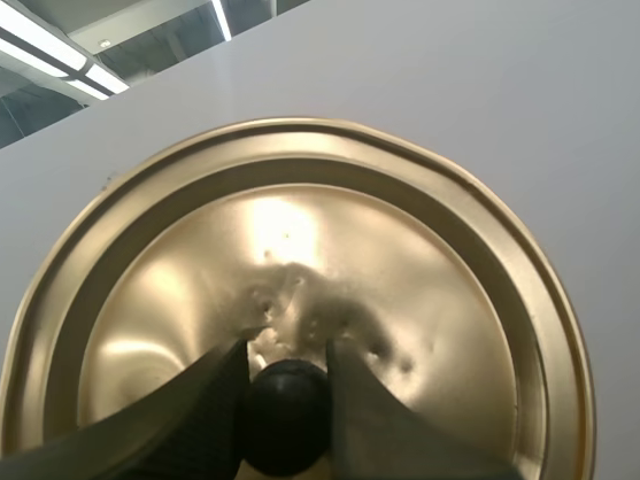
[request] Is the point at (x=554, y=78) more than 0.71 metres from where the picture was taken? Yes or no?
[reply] no
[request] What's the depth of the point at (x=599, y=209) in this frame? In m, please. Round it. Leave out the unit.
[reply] 0.31
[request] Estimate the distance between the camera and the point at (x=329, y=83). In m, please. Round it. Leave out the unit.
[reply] 0.37
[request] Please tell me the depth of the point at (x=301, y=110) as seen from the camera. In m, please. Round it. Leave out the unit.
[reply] 0.37
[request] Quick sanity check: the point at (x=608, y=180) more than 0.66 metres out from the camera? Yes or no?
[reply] no
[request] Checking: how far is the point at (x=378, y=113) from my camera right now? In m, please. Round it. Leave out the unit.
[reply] 0.36
